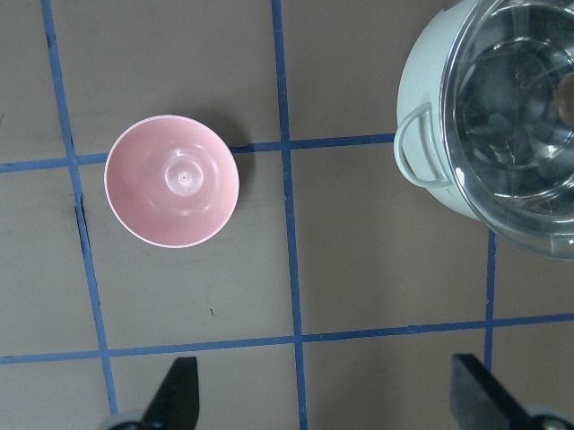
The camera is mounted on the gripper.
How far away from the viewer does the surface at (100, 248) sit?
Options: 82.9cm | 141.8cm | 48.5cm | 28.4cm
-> 48.5cm
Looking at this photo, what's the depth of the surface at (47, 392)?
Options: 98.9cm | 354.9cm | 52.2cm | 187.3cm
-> 52.2cm
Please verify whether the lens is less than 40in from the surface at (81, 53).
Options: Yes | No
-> Yes
